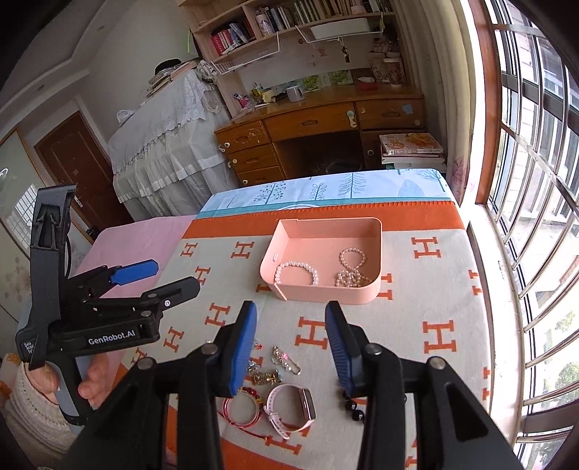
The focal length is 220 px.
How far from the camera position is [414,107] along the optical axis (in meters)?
0.75

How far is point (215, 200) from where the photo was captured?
655 mm

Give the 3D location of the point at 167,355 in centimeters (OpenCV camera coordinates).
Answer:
(-22.9, 19.8, 33.3)

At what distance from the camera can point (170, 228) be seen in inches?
36.05

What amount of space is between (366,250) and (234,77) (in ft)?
5.30

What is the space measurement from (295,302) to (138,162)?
192.0 centimetres

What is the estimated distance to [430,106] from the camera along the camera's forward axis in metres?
0.70

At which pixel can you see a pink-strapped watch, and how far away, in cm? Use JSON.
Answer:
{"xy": [290, 407], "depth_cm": 22.8}

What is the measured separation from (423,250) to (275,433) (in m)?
0.34

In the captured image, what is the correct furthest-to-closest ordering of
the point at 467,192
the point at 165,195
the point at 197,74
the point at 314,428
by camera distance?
the point at 165,195, the point at 197,74, the point at 467,192, the point at 314,428

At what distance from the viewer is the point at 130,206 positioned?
6.280 ft

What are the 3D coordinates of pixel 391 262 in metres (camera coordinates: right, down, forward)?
(0.157, 0.021, 0.319)

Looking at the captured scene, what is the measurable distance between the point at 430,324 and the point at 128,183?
7.793ft

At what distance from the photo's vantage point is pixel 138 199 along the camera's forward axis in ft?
5.86

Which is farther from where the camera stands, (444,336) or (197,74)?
(197,74)

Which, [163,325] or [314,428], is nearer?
[314,428]

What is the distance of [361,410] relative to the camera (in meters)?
0.20

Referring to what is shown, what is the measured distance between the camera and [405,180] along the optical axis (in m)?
0.43
